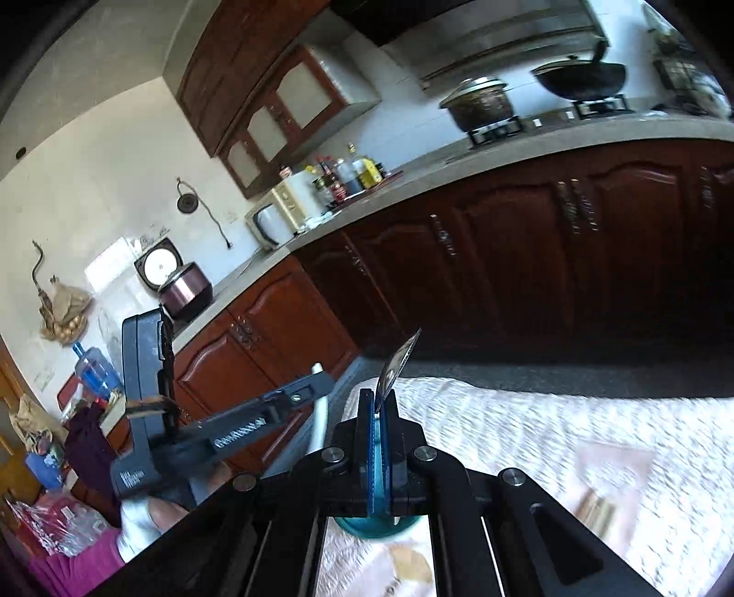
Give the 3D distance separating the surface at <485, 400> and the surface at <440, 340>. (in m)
0.850 meters
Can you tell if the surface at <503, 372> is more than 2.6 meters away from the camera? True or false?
false
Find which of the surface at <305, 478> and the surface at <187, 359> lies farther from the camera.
the surface at <187, 359>
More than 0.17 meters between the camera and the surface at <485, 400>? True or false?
true
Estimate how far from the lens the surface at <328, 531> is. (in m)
0.331 meters
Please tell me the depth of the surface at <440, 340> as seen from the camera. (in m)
1.166 meters
